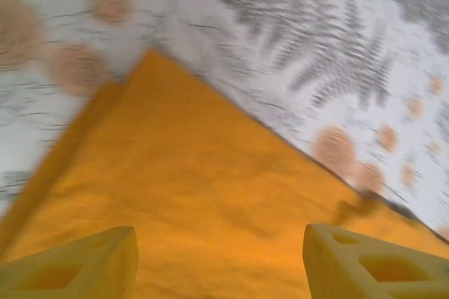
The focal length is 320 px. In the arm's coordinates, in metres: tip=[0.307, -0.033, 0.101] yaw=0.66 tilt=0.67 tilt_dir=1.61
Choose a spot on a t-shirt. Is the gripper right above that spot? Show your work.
T-shirt: pixel (196, 196)
Going straight down, the gripper lands at: (159, 201)
Offset right in the picture ≈ 0.021 m
Offset up in the picture ≈ 0.001 m
Picture right, in the arm's axes = (cos(yaw), sin(yaw)) = (cos(0.66), sin(0.66)) = (0.790, 0.613)
Picture up, in the arm's axes = (-sin(yaw), cos(yaw)) = (-0.613, 0.790)
Move = offset right × picture right + offset up × picture up = 0.021 × (0.790, 0.613) + 0.001 × (-0.613, 0.790) = (0.016, 0.014) m
Target = tip + move = (0.307, -0.033) + (0.016, 0.014) = (0.323, -0.019) m
Length of the move = √(0.016² + 0.014²) = 0.021 m
Lined up (within 0.02 m)? 0.021 ≥ 0.02, so no
